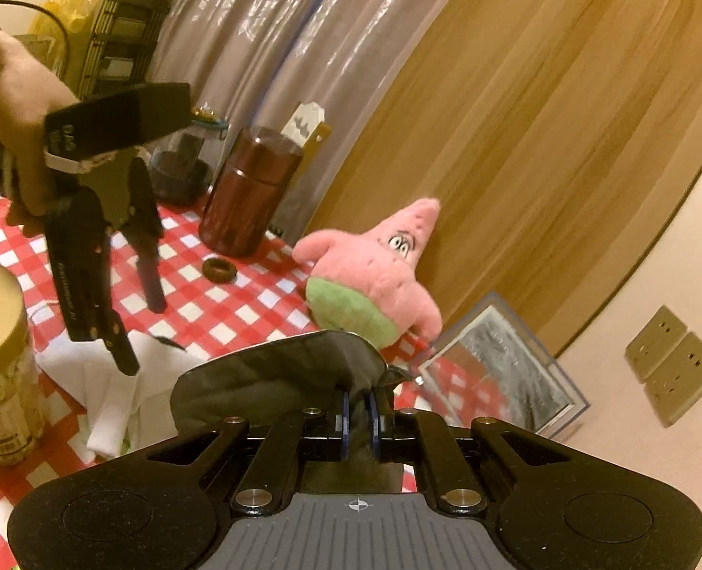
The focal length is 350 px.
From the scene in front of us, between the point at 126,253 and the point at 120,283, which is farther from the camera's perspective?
the point at 126,253

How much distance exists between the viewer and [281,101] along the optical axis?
1413mm

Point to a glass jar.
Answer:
(182, 170)

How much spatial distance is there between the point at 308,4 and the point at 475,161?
4.381 ft

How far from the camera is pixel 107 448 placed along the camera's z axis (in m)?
0.22

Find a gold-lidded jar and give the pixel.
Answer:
[1, 361]

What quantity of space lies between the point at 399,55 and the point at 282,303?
1234 mm

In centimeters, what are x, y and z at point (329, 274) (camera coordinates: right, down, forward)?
(-2.9, -1.4, 47.5)

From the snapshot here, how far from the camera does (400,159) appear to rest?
539 mm

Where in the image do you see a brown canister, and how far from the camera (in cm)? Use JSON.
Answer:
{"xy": [248, 195], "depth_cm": 49.0}

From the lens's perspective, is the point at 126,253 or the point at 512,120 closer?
the point at 126,253

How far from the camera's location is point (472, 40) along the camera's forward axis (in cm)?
43.5

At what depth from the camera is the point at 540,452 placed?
0.07 metres

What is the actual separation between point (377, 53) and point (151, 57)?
143.3 centimetres

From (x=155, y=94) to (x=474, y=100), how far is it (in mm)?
471

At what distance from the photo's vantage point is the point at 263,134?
1.587 ft

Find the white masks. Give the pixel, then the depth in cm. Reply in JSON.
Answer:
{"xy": [115, 395], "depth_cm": 25.0}

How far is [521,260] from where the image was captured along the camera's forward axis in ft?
1.71

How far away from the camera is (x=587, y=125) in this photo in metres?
0.41

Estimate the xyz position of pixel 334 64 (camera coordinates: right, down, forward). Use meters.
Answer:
(-0.072, -0.931, 1.289)

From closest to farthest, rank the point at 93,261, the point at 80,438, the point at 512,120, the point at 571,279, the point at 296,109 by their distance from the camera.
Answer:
the point at 93,261 < the point at 80,438 < the point at 512,120 < the point at 571,279 < the point at 296,109
